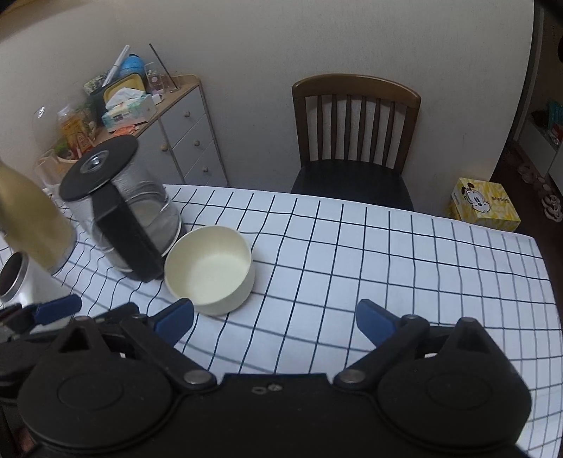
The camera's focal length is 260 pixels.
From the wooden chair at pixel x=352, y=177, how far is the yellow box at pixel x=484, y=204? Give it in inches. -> 23 inches
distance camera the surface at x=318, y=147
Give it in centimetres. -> 99 centimetres
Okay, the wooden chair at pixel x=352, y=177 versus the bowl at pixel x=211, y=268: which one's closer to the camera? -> the bowl
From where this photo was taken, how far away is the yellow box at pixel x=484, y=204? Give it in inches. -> 32 inches
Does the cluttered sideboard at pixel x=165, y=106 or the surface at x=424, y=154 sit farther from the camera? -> the surface at x=424, y=154
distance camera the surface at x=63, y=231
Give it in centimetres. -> 40 centimetres
